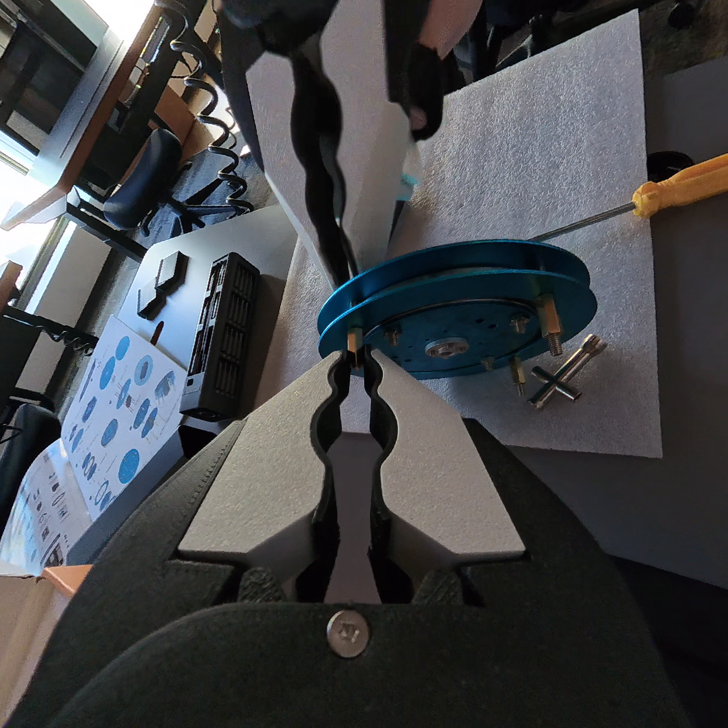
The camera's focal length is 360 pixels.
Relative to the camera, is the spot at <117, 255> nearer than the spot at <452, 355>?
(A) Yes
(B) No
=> (B) No
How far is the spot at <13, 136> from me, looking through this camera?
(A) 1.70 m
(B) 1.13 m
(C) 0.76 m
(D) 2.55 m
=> (A) 1.70 m
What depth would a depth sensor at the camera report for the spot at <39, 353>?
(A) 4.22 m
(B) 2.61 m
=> (B) 2.61 m
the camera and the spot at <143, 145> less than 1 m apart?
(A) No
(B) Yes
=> (A) No
